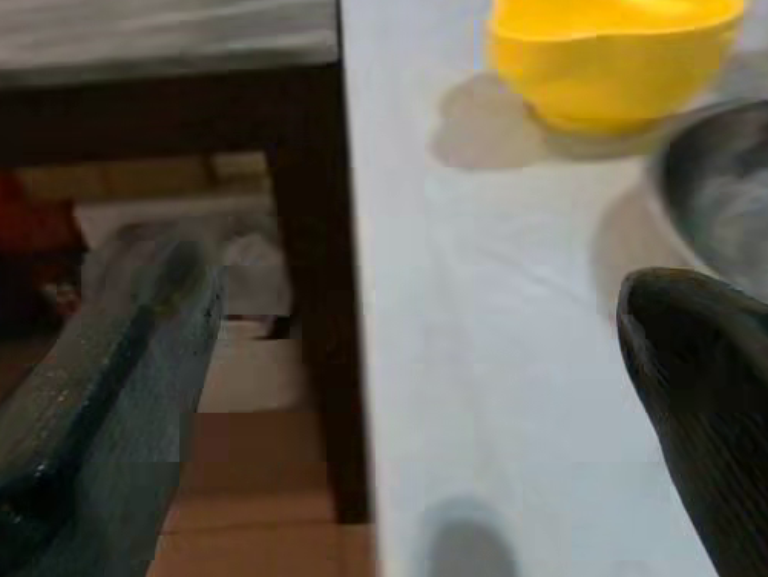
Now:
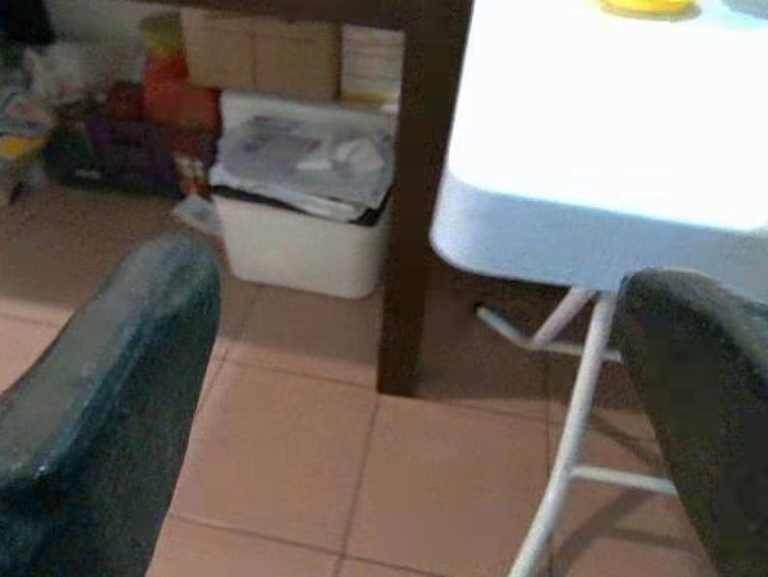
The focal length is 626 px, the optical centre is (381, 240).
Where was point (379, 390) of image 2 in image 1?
[339, 522]
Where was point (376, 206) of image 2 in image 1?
[285, 313]
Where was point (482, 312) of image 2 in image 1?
hidden
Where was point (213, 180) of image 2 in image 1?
hidden
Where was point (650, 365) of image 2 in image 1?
on the gripper
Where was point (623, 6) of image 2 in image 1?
[573, 136]
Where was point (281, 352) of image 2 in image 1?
[215, 503]
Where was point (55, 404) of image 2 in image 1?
on the gripper
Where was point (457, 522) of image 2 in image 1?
out of view
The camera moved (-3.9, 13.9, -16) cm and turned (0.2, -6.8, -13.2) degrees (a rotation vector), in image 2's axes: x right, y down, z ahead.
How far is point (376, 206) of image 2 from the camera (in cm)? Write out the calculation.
In image 1: (285, 313)
Lens distortion: small
Corrected for the turn = (285, 313) rotated by (-0.2, 6.8, 13.2) degrees = (345, 299)
Disparity in y = 299 - 206 = 93 px
Pixels from centre = 299 - 240 = 59 px
Depth = (focal length * move down - pixels from centre * move ahead) / disparity = (626 * 13.9 - 59 * (-16)) / 93 = (8701.4 - (-944)) / 93 = 9645.4 / 93 = 103.7 cm
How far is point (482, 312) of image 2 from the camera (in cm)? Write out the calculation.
In image 1: hidden, so can't triangulate
Estimated depth ≈ 115.2 cm
